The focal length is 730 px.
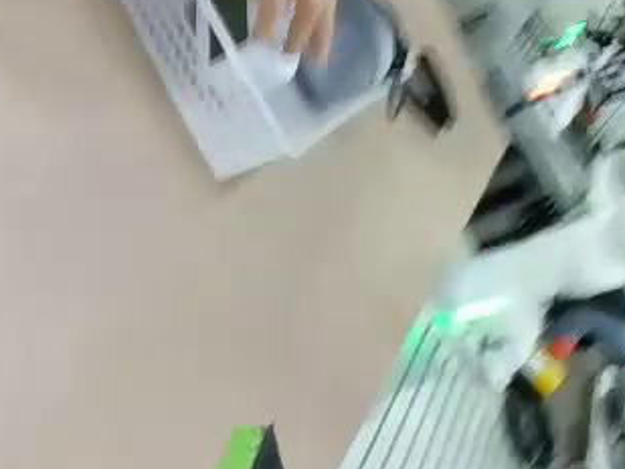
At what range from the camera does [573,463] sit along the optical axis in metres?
1.181

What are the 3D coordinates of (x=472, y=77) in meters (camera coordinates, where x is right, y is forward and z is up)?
(0.248, 1.116, 0.247)

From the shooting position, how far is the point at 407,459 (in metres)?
0.880

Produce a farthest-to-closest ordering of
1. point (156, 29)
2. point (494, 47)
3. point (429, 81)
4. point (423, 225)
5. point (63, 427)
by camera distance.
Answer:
point (494, 47)
point (429, 81)
point (423, 225)
point (156, 29)
point (63, 427)

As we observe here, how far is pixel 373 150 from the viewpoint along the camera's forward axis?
0.761m

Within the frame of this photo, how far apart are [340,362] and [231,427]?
0.145 m

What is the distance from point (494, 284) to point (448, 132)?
252 millimetres

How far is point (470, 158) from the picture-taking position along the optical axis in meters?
0.981

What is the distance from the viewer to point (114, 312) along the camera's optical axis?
0.429 m

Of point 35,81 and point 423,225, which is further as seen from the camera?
point 423,225

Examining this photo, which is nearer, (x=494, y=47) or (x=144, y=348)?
(x=144, y=348)

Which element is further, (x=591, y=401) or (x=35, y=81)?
(x=591, y=401)

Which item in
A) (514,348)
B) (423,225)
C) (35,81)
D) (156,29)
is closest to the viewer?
(35,81)

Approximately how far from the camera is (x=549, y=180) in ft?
6.124

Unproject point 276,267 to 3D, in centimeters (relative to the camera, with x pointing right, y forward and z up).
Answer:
(-2.9, 56.8, -2.6)

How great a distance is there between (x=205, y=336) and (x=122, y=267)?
0.075 metres

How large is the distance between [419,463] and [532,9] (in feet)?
4.649

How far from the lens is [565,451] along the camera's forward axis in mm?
1216

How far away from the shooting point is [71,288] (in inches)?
16.17

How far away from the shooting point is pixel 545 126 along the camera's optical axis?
1.864 meters

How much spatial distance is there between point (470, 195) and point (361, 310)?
0.352m

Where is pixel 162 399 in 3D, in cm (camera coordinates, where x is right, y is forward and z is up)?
(-9.3, 43.5, -10.0)

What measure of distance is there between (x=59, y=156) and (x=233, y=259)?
0.508 ft
